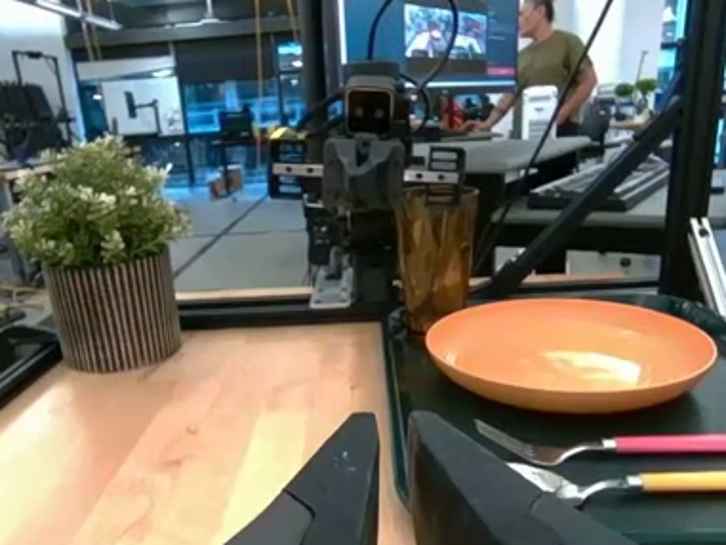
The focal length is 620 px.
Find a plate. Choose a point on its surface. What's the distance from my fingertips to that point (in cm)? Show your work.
Where the fingertips would meet: at (394, 452), depth ≈ 11.0 cm
Plate: at (549, 355), depth ≈ 60.6 cm
Forward = object depth - fingertip depth = 60.6 - 11.0 = 49.6 cm
Right of the fingertips ≈ 19.9 cm
Down from the fingertips ≈ -0.8 cm
Distance = √(forward² + right² + down²) = √(49.6² + 19.9² + (-0.8)²) = 53.4 cm
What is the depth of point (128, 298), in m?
0.633
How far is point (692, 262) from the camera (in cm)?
70.2
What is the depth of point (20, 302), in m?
3.790
